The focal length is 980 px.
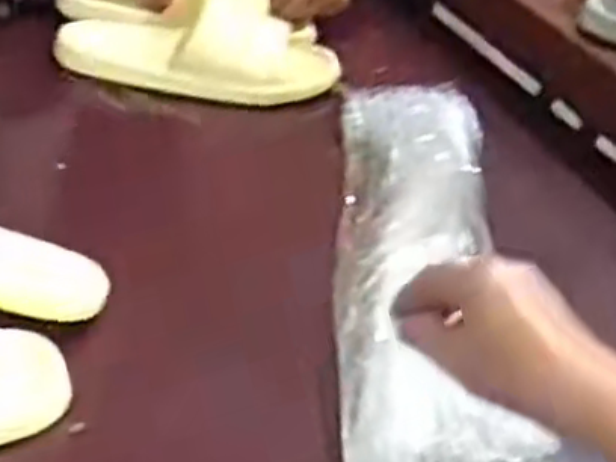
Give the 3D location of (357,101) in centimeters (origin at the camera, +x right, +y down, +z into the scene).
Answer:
(4.4, -11.7, 89.9)

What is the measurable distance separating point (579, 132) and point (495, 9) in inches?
7.03

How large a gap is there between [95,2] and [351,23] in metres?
0.365

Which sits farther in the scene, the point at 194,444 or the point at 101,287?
the point at 101,287

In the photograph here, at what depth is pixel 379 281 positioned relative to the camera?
0.685m

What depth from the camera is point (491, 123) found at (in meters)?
1.082

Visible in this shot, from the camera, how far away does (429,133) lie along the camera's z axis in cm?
82.3

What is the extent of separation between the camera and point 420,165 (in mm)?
807

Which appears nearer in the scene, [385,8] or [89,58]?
[89,58]

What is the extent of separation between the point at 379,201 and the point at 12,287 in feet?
0.950

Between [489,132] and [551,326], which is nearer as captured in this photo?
[551,326]

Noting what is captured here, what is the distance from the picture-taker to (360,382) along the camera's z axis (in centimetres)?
61.3

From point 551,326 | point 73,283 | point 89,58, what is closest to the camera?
point 551,326

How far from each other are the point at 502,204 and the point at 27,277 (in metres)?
0.585

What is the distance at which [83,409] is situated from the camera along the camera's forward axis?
2.002 feet

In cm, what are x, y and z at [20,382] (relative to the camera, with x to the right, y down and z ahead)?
(-17.9, 9.4, 60.8)

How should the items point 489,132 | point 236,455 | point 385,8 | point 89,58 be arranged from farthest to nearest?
point 385,8 > point 489,132 > point 89,58 > point 236,455

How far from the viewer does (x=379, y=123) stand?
2.882 feet

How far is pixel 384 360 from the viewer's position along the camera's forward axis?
621mm

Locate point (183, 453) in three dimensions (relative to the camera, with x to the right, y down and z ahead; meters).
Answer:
(-0.075, 0.135, 0.591)

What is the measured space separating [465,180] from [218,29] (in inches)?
11.86

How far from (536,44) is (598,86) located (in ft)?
0.326

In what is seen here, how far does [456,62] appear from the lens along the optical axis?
112.5 cm
